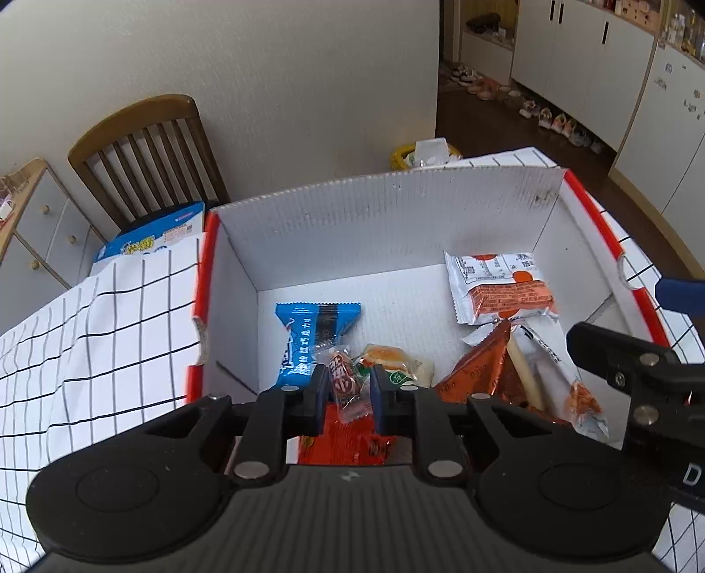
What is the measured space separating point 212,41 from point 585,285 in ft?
3.01

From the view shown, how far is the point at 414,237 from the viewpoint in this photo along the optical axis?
0.26m

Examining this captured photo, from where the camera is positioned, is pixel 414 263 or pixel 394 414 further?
pixel 414 263

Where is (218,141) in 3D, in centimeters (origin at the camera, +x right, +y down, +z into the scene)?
(-38.2, -45.4, 84.8)

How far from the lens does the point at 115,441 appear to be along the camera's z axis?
0.192ft

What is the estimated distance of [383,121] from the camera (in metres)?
1.00

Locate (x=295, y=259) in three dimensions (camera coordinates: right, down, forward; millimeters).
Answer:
(-42, -28, 262)

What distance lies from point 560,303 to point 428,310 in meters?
0.12

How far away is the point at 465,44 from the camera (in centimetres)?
195.9

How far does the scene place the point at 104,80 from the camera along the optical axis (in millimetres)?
536

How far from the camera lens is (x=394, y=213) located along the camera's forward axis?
9.24 inches

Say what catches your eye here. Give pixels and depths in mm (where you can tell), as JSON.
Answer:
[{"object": "clear wrapper", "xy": [346, 381]}, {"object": "blue packet", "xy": [309, 340], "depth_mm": 225}, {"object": "wooden chair", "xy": [150, 159], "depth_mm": 769}, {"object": "copper foil pack", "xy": [480, 375], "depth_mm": 183}, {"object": "bun snack", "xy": [397, 366], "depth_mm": 204}, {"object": "long white stick packet", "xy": [555, 379], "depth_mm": 177}]

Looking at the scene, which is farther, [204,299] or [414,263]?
[414,263]

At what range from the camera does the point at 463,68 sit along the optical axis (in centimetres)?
203.3

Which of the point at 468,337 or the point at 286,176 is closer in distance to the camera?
the point at 468,337

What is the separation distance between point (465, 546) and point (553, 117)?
2.39m

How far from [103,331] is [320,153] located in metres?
0.91

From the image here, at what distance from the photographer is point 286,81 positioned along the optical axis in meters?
0.78
